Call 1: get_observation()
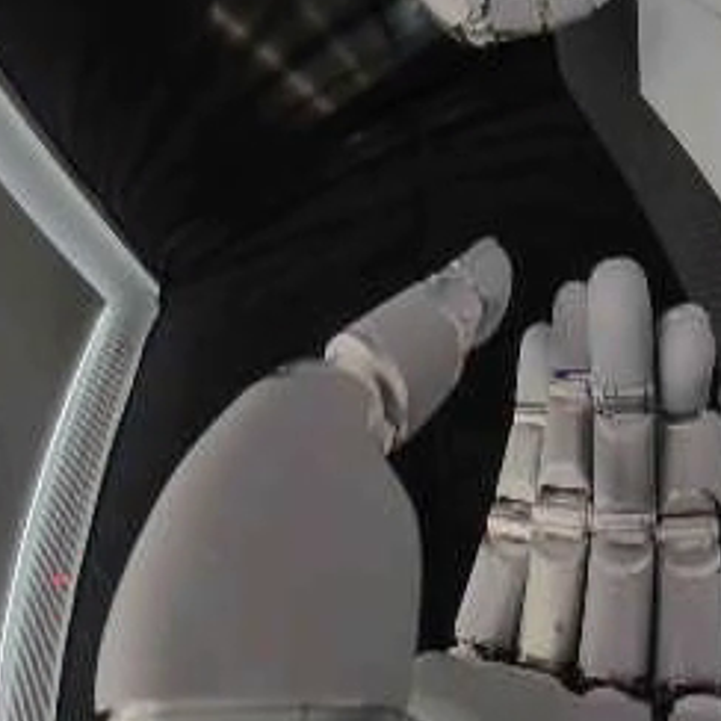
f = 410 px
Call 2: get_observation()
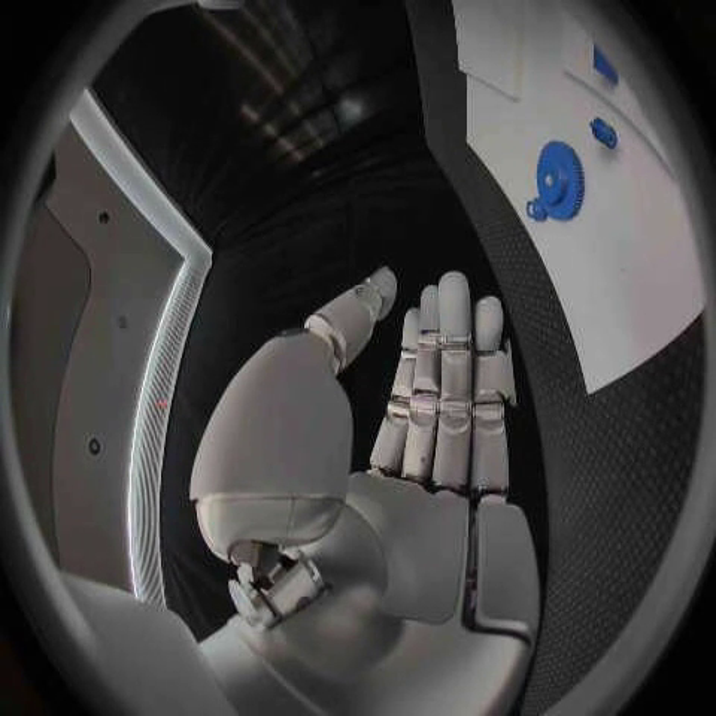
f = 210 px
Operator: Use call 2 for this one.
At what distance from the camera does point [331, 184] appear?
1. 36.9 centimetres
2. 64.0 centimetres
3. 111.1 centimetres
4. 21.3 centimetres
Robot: 3.
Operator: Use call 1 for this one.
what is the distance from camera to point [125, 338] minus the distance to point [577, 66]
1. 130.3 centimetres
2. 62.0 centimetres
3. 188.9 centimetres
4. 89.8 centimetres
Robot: 1.
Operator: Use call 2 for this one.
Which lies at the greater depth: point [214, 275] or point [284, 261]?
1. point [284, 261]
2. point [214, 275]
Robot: 2.
